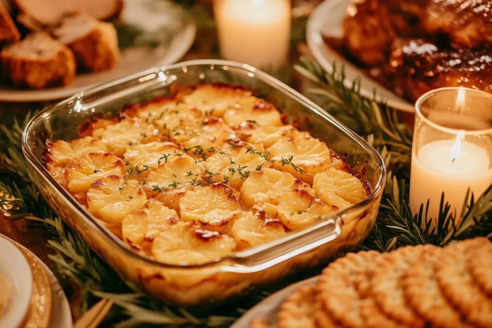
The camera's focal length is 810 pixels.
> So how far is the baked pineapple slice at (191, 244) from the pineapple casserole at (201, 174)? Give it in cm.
Approximately 9.2 centimeters.
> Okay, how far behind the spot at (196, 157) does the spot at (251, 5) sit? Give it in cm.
Approximately 20.8 centimeters.
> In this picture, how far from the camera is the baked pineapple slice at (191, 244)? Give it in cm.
Roughly 56.2 centimeters.
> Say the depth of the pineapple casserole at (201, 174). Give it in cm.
The camera is 64.1 centimeters from the pineapple casserole at (201, 174).
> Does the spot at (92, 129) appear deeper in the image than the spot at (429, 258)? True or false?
True
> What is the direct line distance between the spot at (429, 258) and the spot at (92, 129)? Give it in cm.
Around 32.4 centimeters.
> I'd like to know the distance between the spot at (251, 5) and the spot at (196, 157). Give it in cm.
Approximately 27.0 centimeters.
